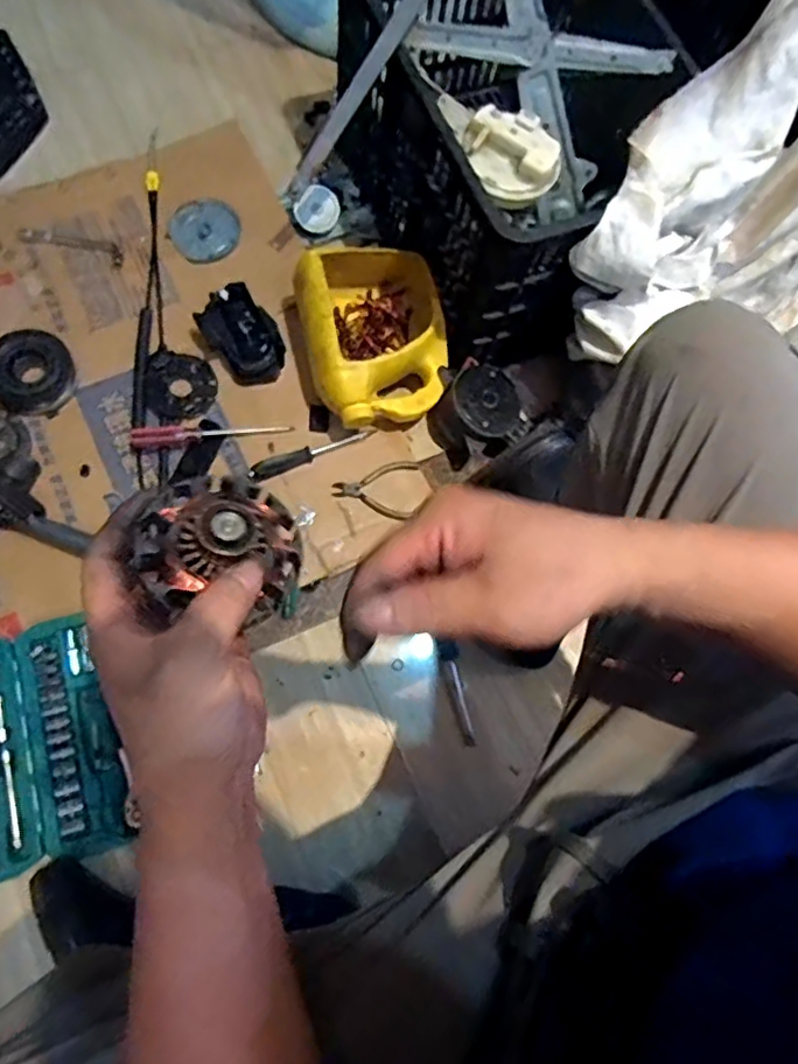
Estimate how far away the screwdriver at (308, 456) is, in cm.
86.3
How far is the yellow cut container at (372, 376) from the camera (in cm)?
86.3
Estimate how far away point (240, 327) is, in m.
0.85
